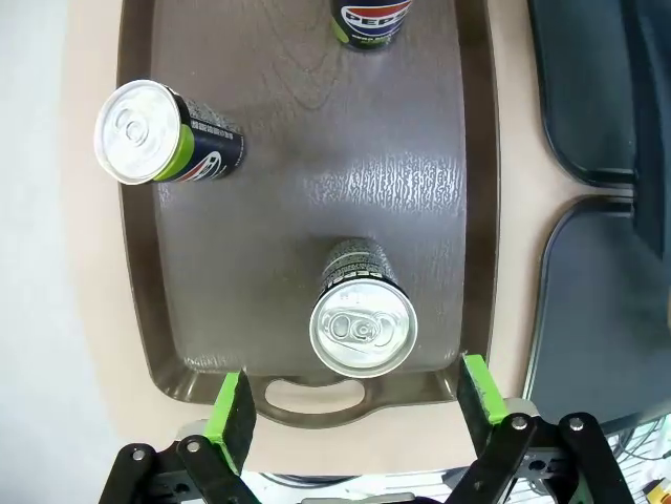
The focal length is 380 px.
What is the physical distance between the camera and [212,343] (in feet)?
1.030

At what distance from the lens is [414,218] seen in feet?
0.929

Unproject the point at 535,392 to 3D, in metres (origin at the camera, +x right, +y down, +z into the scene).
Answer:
(0.194, 0.130, 0.317)

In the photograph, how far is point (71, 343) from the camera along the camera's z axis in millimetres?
329

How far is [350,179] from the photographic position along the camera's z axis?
278 mm

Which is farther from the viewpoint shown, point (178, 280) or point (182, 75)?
point (178, 280)

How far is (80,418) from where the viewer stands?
0.355 metres

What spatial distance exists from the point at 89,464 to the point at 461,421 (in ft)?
1.552

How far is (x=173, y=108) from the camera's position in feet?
0.521

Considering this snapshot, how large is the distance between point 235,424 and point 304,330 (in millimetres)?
196

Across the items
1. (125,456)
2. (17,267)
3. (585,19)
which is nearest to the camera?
(125,456)

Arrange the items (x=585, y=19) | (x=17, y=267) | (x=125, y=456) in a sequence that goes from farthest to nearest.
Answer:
1. (x=17, y=267)
2. (x=585, y=19)
3. (x=125, y=456)

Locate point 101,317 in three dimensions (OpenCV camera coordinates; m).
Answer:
(-0.226, 0.058, 0.316)

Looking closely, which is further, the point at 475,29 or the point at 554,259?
the point at 554,259

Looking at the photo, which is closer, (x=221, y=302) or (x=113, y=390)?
(x=221, y=302)

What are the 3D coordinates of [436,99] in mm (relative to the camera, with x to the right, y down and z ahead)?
(76, -118, 262)

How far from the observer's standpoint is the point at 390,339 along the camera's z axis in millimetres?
176

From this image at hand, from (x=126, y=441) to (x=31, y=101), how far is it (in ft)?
1.258

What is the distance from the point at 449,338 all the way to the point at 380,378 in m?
0.068

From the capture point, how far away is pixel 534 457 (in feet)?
0.273

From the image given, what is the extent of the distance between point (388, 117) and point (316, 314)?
16.7 centimetres

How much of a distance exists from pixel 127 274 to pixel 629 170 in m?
0.465

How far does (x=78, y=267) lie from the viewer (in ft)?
0.999
